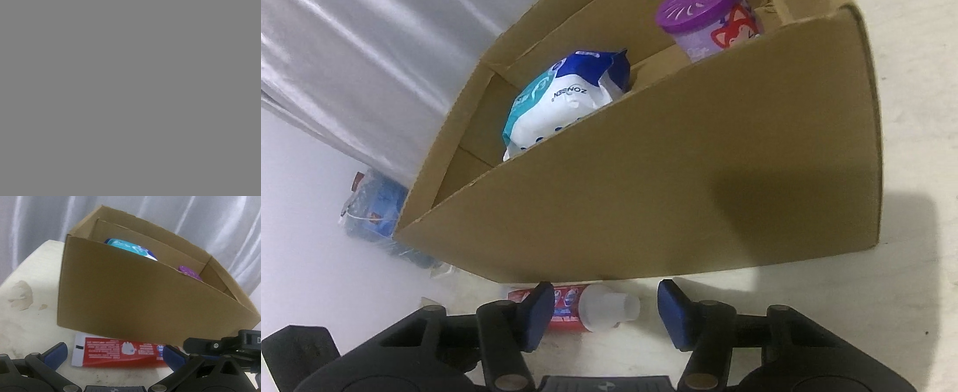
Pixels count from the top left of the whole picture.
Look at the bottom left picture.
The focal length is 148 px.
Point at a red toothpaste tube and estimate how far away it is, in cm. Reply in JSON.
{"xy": [120, 354], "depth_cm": 15.2}
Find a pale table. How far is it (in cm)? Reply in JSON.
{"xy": [5, 322], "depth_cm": 14.1}
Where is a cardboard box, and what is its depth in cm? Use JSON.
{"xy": [134, 298], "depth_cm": 12.4}
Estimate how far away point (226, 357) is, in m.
0.078
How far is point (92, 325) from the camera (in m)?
0.152
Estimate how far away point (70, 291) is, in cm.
12.0
